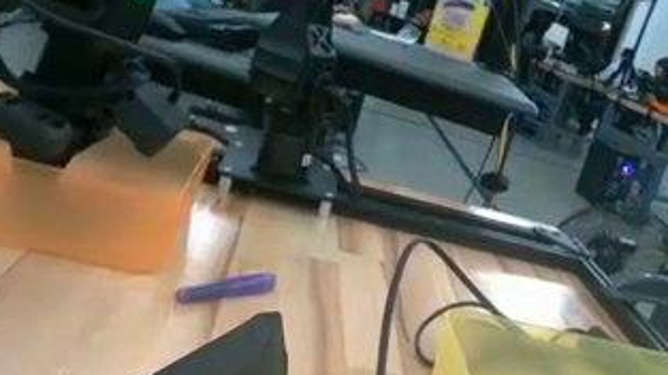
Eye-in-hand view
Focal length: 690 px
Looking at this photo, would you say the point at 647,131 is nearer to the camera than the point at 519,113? No
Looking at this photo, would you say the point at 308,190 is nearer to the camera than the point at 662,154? Yes
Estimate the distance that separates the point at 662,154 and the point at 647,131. 30.9 centimeters
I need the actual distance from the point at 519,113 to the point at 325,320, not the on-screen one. 63.4 centimeters
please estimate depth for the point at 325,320 53.1 centimeters
